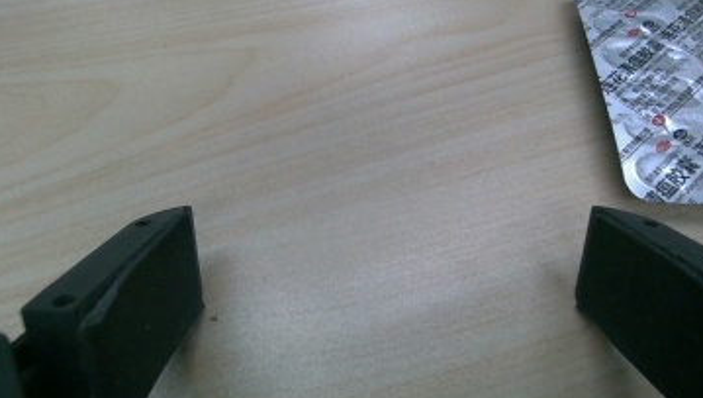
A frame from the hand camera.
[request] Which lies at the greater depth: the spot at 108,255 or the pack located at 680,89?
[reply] The pack located at 680,89.
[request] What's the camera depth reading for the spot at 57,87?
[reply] 13 centimetres.
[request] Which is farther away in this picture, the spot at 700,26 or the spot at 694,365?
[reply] The spot at 700,26.
